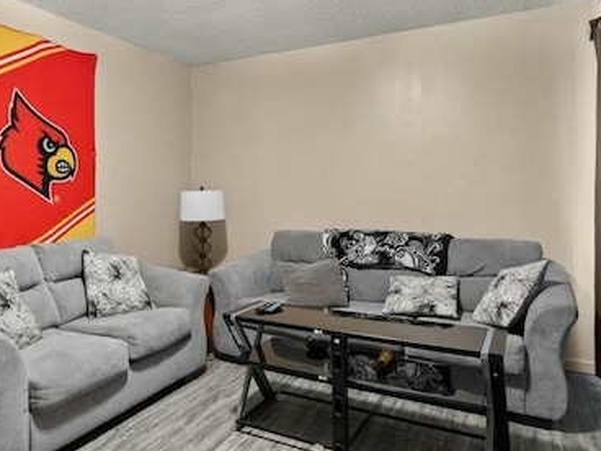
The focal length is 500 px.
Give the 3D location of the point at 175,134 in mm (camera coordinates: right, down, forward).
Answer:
(-1240, -893, 4732)

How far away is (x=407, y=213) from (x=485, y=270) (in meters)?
0.80

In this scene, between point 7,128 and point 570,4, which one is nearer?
point 7,128

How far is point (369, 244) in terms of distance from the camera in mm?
4030

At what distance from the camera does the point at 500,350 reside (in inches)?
91.6

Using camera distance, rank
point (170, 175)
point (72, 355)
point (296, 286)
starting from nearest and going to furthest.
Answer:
point (72, 355), point (296, 286), point (170, 175)

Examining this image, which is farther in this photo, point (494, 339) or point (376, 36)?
point (376, 36)

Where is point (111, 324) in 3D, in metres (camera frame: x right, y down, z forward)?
(-1.15, 0.60, 2.90)

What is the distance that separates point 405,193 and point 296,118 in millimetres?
1191

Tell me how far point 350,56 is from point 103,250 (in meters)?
2.62

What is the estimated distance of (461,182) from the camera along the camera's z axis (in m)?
4.08

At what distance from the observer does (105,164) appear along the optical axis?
3.87 m

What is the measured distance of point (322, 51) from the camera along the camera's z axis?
442 cm

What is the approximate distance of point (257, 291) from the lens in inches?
159

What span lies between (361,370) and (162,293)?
5.11 feet

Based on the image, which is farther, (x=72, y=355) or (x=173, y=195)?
(x=173, y=195)

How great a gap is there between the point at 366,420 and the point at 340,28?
114 inches

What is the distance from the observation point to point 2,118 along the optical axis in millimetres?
3010

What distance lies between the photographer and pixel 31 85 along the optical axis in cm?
319

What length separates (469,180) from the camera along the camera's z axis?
4055 millimetres

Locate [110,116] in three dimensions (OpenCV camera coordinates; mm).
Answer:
(-1586, -903, 3923)

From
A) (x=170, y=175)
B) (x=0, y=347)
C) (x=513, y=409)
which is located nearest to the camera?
(x=0, y=347)

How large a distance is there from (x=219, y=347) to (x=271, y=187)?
5.28ft
